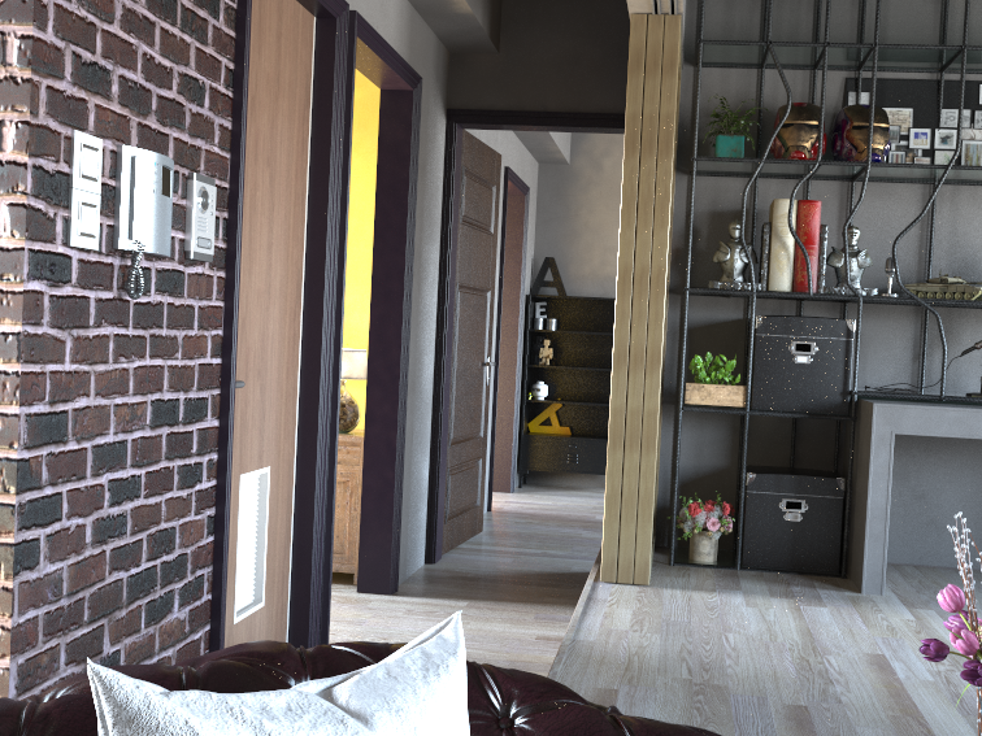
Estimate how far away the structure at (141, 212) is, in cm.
291.2
